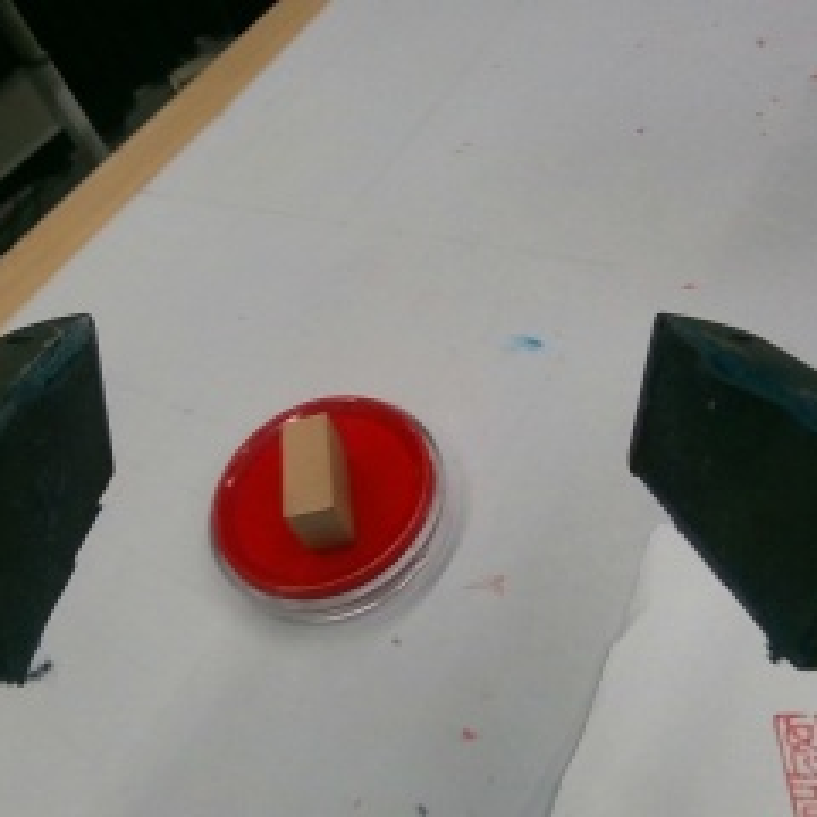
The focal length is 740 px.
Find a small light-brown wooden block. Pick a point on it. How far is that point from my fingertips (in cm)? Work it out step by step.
Where the fingertips would meet: at (366, 377), depth ~ 10.8 cm
Small light-brown wooden block: at (314, 468), depth ~ 21.8 cm
Forward = object depth - fingertip depth = 21.8 - 10.8 = 11.0 cm
Right of the fingertips ~ -1.0 cm
Down from the fingertips ~ 2.2 cm
Straight-line distance = sqrt(forward**2 + right**2 + down**2) = sqrt(11.0**2 + (-1.0)**2 + 2.2**2) = 11.3 cm
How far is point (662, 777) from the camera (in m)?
0.173
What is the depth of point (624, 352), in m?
0.255
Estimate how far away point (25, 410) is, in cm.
8.3
